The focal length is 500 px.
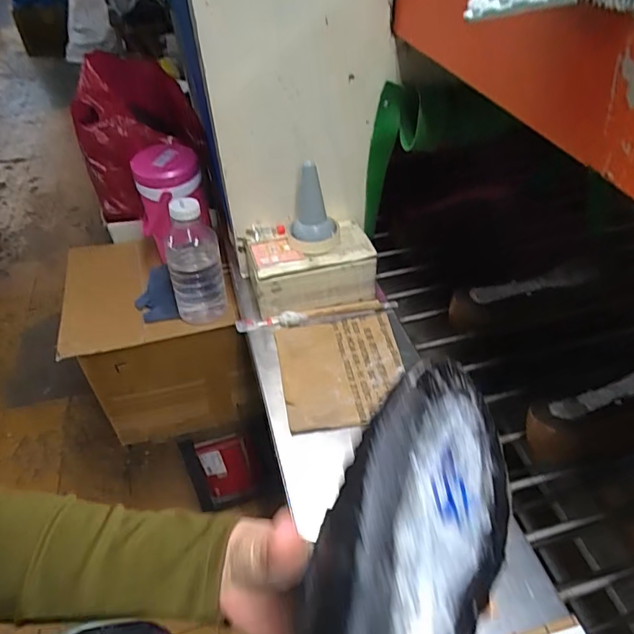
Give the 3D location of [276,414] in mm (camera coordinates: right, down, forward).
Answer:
(-55, 131, 668)

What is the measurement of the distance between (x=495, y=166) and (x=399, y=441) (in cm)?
90.8

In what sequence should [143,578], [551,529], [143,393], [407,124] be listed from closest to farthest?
1. [143,578]
2. [551,529]
3. [407,124]
4. [143,393]

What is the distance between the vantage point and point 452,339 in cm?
85.2

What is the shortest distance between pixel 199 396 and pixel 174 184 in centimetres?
42.2

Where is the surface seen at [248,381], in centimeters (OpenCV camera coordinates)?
(-14.9, 14.1, 108.8)

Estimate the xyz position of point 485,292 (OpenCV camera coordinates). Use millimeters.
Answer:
(278, -41, 823)

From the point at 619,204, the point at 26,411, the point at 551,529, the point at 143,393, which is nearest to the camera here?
the point at 551,529

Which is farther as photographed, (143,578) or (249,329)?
(249,329)

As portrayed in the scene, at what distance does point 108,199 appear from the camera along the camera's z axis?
1.103 metres

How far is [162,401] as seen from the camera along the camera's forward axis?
1.023m

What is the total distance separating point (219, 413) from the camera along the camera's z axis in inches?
44.47

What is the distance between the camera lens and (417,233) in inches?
42.75

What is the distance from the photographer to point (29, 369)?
1844mm

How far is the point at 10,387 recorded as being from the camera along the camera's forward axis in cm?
182.9

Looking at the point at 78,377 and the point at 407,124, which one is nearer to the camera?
the point at 407,124

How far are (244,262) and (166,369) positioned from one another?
0.271 metres

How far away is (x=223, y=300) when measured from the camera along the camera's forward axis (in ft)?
3.060

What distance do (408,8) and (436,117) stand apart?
0.151 metres

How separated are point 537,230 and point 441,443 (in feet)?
3.341

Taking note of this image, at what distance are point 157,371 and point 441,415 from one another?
79.5cm

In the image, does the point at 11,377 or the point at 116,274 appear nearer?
the point at 116,274

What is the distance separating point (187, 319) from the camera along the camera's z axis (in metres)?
0.942
